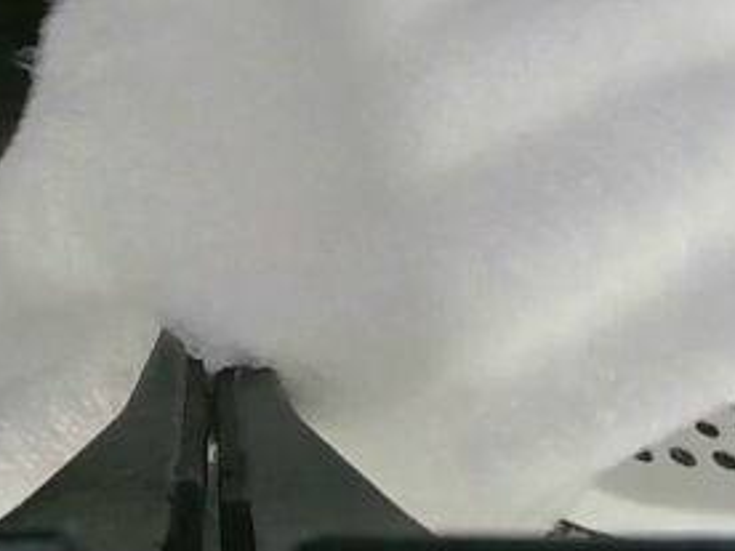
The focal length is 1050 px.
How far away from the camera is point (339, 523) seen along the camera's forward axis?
8.3 centimetres

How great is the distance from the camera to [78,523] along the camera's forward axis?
0.081 metres

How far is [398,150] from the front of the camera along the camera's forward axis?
7.56 inches

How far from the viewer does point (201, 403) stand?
11.5 centimetres

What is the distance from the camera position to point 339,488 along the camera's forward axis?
91 mm

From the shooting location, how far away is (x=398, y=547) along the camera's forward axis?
0.036m

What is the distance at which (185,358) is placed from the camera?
13.0 cm

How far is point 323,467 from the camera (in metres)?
0.096

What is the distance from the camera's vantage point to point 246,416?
10.9 centimetres
